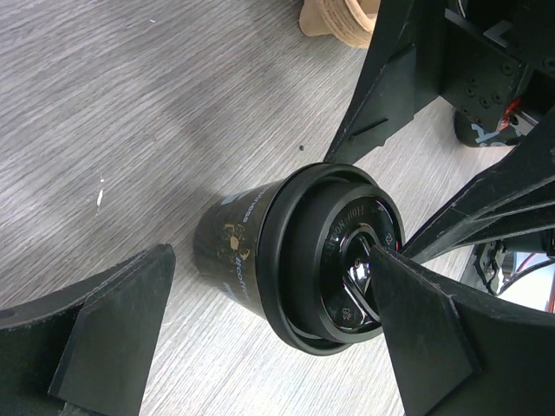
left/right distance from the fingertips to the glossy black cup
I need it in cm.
Right: 0.5 cm.
